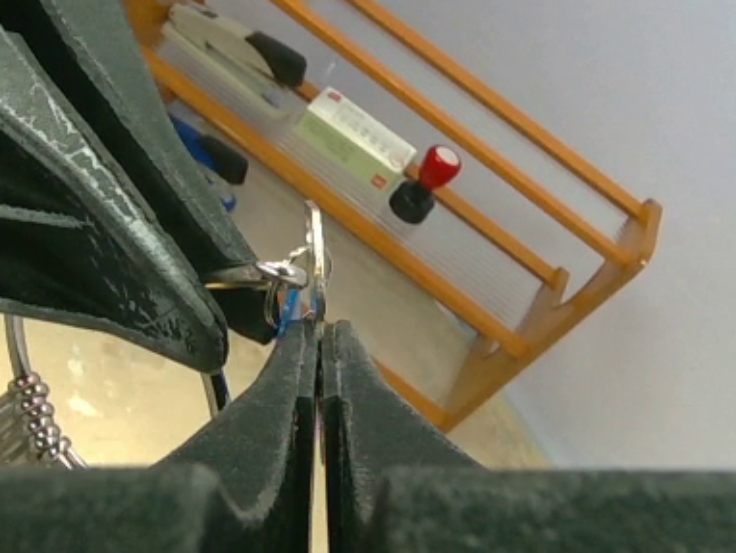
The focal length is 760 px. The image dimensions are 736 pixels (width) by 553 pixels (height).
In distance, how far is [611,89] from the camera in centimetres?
77.5

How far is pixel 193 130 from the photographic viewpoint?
0.806 meters

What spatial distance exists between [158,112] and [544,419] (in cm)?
80.6

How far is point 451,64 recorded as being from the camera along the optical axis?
673 millimetres

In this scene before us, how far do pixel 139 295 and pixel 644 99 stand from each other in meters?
0.716

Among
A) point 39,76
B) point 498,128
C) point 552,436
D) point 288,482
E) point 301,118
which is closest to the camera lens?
point 288,482

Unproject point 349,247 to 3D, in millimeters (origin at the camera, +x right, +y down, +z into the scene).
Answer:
(-23, -35, 905)

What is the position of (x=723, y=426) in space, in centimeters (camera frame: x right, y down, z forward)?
(34.0, 14.4, 74.6)

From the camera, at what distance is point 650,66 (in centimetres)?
74.4

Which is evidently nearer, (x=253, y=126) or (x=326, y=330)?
(x=326, y=330)

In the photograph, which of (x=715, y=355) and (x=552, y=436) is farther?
(x=552, y=436)

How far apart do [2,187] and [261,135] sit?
1.940 ft

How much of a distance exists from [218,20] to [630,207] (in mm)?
422

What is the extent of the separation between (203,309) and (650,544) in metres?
0.105

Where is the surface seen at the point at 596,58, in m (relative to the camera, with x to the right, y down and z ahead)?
(0.233, -0.224, 0.782)

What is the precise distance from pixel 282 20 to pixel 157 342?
2.507 ft

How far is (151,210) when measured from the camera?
0.135 m

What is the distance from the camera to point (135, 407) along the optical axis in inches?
25.37

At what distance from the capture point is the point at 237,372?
0.722 metres

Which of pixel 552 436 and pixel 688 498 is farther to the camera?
pixel 552 436

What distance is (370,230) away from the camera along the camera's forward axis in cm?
70.4

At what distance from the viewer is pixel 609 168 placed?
790 mm

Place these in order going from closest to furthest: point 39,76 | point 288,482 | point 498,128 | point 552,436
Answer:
point 288,482
point 39,76
point 498,128
point 552,436
